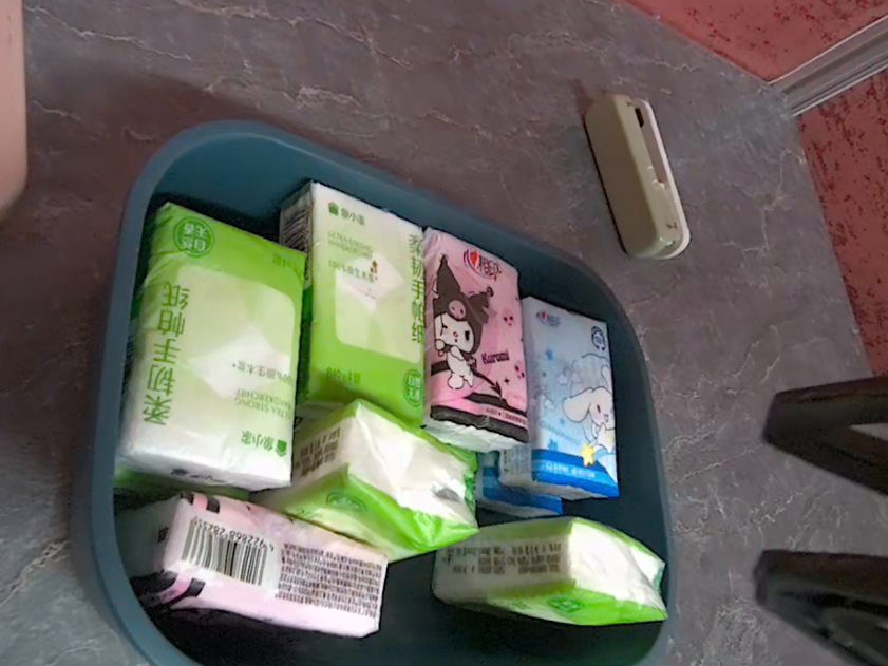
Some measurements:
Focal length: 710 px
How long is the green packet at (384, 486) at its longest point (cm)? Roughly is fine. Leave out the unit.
6

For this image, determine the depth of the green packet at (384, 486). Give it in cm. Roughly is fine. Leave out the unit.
21

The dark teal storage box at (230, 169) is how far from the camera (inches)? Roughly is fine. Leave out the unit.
9

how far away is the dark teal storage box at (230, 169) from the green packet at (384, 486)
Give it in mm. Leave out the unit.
111

